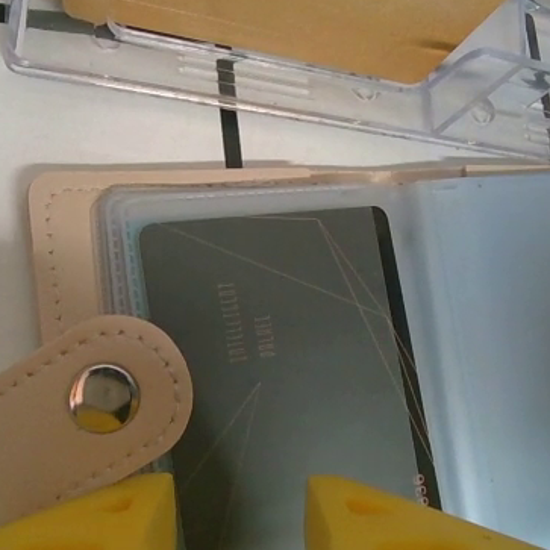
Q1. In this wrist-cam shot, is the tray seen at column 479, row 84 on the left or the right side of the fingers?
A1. right

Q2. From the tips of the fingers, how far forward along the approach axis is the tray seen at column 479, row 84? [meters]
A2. around 0.098 meters

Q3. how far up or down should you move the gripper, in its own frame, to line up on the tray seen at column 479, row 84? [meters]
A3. 0.049 meters up

